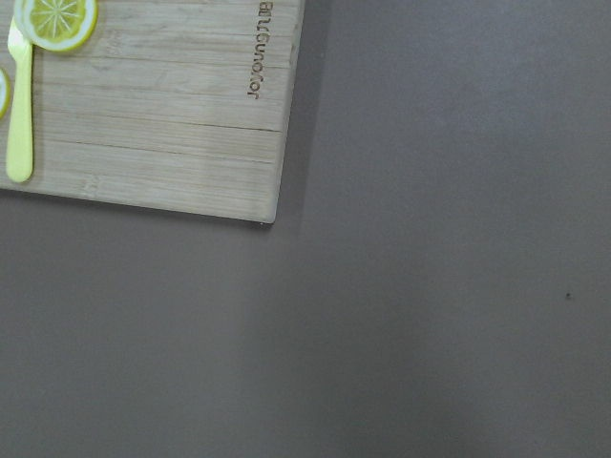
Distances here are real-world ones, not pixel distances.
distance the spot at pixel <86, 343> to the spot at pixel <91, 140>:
15.9 centimeters.
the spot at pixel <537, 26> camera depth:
29.3 centimeters.
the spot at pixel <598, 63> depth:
28.4 centimeters.
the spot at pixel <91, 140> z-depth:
33.8 centimeters.
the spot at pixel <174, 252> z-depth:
33.7 centimeters.
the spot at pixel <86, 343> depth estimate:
34.9 centimeters.
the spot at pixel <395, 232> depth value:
30.5 centimeters.
